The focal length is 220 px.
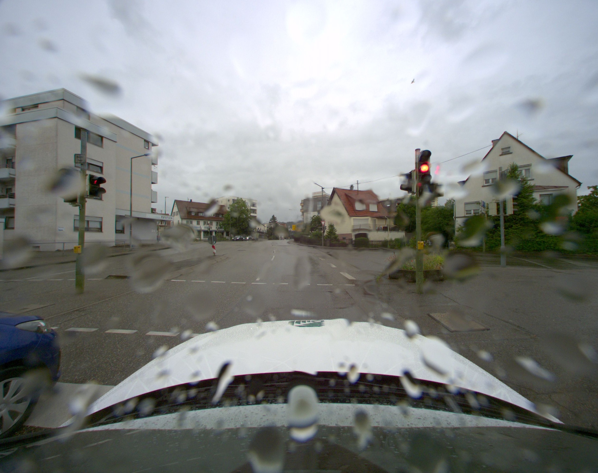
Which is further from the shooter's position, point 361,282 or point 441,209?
point 441,209

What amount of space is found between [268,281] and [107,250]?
22.1 metres

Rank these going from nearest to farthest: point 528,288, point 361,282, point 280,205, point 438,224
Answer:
point 528,288 < point 361,282 < point 438,224 < point 280,205

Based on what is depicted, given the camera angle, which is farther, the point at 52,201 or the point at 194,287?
the point at 52,201

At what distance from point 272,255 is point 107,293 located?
1140cm

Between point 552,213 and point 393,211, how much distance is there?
3622cm

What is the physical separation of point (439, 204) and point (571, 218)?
43.3 ft

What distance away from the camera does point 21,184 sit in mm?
20910

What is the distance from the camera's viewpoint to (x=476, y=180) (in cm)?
2245

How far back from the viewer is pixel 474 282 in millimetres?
6260

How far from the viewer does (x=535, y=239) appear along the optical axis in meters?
17.4

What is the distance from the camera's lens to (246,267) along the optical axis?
34.6 feet

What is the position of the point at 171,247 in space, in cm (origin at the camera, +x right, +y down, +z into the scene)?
(-1464, 138, 2490)

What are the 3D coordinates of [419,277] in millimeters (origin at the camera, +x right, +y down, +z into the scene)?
(2847, 1029, 5492)

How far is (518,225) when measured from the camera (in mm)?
18168

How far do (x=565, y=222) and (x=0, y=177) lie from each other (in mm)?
48085

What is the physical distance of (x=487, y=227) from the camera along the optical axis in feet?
64.8

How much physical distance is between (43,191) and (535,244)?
41943 mm

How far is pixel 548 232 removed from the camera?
19.1 meters

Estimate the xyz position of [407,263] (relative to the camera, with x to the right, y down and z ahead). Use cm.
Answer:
(342, 92, 733)

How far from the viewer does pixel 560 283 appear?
5772 millimetres

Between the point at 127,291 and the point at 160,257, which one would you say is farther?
the point at 160,257

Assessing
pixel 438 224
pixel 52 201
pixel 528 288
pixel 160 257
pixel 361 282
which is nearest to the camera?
pixel 528 288
